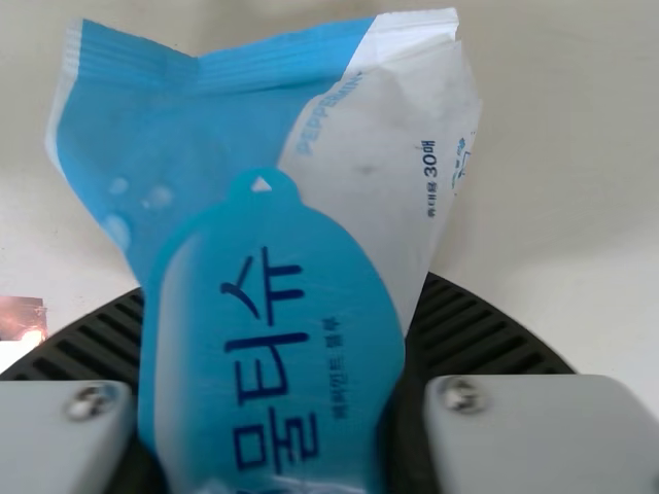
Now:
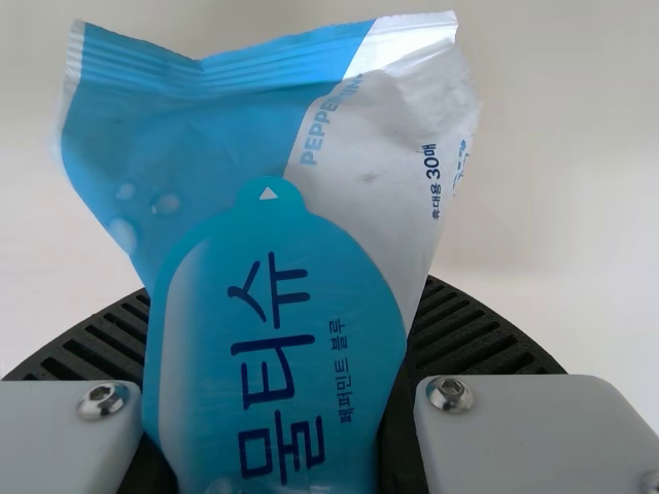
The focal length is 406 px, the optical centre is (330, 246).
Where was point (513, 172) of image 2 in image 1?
out of view
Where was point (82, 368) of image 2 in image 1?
on the gripper
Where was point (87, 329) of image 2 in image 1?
on the gripper
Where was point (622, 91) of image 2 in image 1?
out of view
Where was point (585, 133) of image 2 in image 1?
out of view
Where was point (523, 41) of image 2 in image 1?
out of view
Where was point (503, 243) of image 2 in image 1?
out of view
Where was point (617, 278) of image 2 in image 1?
out of view
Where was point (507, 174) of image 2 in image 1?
out of view
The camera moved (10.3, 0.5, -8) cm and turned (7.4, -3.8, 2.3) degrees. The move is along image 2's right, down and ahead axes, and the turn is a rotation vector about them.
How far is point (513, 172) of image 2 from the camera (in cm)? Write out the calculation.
Same point in image 1: out of view, so can't triangulate
Depth ~ 19.5 cm
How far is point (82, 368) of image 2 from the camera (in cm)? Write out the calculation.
Same point in image 1: it moves with the camera, so can't triangulate
Depth ~ 7.3 cm
